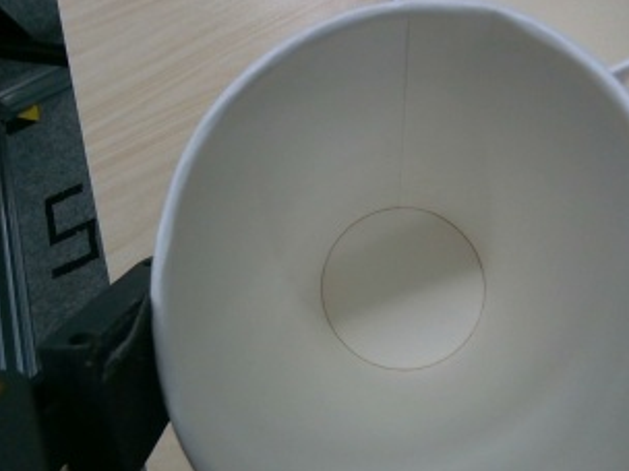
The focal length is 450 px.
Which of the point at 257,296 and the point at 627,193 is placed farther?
the point at 257,296

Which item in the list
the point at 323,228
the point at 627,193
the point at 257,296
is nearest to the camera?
the point at 627,193

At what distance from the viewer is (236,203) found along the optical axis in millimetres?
87

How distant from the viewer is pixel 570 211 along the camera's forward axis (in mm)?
80

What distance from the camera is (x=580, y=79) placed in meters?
0.06

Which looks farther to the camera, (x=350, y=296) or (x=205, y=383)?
(x=350, y=296)

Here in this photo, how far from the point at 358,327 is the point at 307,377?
52mm

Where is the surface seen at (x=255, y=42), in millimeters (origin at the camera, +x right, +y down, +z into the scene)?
(-29, -96, 227)

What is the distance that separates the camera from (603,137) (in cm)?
6.6

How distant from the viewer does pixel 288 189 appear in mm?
101

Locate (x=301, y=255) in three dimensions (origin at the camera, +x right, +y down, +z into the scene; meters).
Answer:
(-0.004, 0.006, 0.132)

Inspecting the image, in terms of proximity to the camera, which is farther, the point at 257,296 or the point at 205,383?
the point at 257,296

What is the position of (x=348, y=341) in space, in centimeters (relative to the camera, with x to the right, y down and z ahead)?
(1.2, 3.7, 15.5)

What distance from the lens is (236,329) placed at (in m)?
0.09

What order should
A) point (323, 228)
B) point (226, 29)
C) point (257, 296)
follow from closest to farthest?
1. point (257, 296)
2. point (323, 228)
3. point (226, 29)

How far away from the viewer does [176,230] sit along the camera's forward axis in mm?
73

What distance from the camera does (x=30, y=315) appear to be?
3.262 ft

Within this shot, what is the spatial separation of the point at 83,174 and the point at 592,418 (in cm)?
115.3

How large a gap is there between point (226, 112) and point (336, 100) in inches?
0.93

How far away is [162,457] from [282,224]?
0.13 metres

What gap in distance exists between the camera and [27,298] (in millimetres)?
1002

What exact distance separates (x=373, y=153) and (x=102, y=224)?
16.4 cm

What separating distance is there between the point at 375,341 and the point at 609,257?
0.302ft
